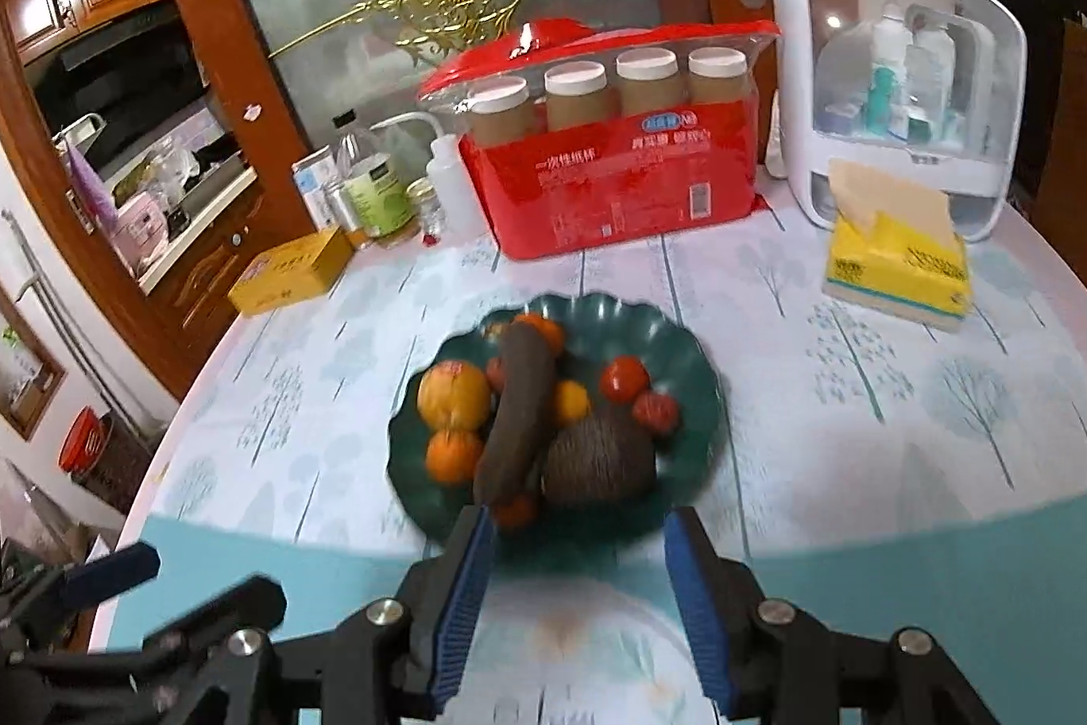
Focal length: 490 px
| the brown rough-skinned fruit at pixel (605, 456) grasp width (inches) | 2.5 |
| distance from camera to the brown rough-skinned fruit at pixel (605, 456) (inches) | 10.4 |
| the green plate at pixel (605, 327) to the white dispenser at pixel (852, 36) straight line (inches) | 16.6 |
| the green plate depth (inches) | 15.5 |
